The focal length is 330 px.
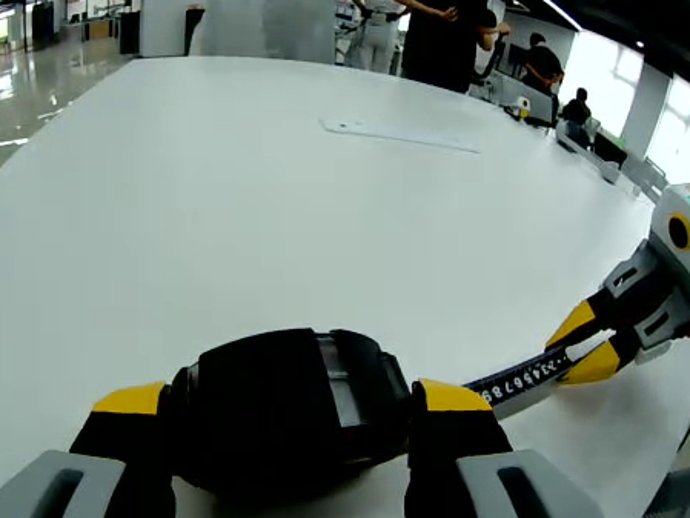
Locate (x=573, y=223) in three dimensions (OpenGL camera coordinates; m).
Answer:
(0.377, 0.049, -0.435)

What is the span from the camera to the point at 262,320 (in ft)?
0.622

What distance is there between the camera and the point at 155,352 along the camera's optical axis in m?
0.152

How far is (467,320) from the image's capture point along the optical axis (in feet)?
0.755

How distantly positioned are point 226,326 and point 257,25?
3.331ft

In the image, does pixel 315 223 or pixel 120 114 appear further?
pixel 120 114

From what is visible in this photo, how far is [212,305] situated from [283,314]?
0.145 ft

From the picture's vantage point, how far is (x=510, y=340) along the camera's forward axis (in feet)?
0.733

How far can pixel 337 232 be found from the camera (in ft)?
0.883

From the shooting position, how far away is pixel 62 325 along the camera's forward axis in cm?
13.9

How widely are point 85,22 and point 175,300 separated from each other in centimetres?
608.0

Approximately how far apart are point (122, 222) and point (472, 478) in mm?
271

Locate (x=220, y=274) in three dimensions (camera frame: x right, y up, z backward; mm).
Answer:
(-83, -11, -207)

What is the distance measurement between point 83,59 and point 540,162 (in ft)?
18.793

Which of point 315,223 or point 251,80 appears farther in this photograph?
point 251,80

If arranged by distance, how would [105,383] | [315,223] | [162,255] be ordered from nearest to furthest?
[105,383] → [162,255] → [315,223]

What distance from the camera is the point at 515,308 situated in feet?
0.829

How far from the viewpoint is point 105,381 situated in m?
0.129

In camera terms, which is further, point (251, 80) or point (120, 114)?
point (251, 80)

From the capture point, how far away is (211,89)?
0.505 metres

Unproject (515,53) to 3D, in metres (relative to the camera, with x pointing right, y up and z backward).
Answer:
(3.122, 3.455, -4.277)

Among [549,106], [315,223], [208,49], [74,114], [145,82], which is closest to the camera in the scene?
[315,223]

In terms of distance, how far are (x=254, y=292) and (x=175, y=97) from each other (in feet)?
1.451
